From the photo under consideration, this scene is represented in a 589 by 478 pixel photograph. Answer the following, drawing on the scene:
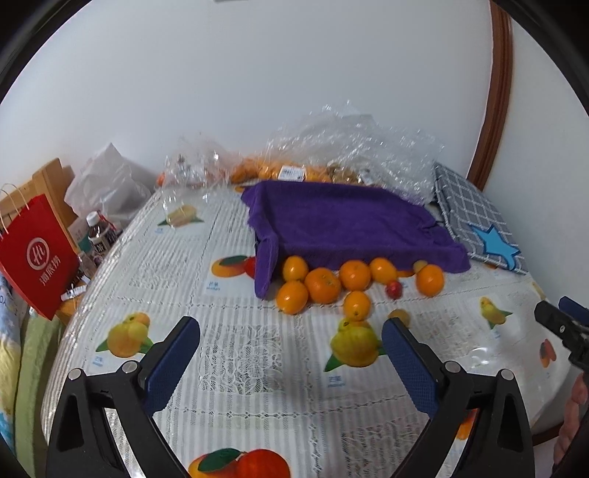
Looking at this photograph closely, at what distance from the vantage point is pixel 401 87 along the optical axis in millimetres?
426

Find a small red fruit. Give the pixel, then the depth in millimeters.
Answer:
(394, 289), 253 millimeters

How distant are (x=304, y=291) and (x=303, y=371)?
8.4 cm

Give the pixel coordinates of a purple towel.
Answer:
[342, 224]

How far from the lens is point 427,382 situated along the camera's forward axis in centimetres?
6.1

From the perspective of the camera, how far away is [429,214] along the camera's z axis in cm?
38.0

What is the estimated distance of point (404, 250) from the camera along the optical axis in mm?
284

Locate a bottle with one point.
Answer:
(98,230)

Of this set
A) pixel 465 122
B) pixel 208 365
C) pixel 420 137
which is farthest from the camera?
pixel 465 122

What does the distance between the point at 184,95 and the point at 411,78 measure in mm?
594

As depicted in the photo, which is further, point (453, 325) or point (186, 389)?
point (453, 325)

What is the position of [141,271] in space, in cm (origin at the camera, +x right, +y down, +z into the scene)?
(-20.9, 2.3, 26.5)

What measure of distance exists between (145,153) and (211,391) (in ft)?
2.099

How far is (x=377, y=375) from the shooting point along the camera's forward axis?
186mm

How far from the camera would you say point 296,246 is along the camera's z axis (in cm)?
27.0

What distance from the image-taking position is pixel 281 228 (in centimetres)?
35.3

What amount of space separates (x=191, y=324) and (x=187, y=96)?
0.580 m

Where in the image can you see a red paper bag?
(35,254)

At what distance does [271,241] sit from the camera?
258mm

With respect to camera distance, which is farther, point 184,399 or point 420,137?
point 420,137

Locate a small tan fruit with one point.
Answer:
(399, 315)

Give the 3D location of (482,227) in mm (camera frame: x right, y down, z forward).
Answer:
(453, -66, 395)
